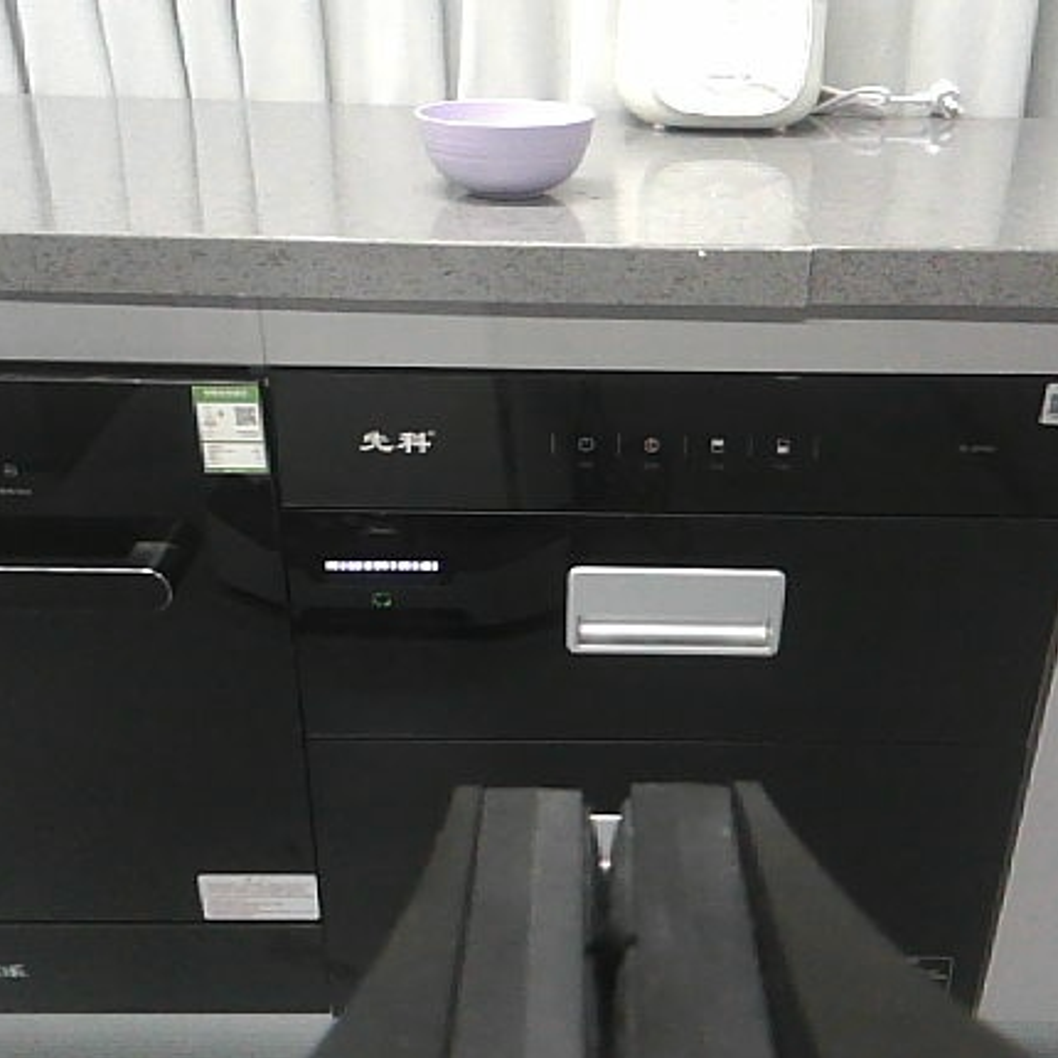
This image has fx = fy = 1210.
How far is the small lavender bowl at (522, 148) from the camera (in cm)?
86.5
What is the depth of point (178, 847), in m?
1.01
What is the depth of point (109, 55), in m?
1.33
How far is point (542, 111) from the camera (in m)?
0.95
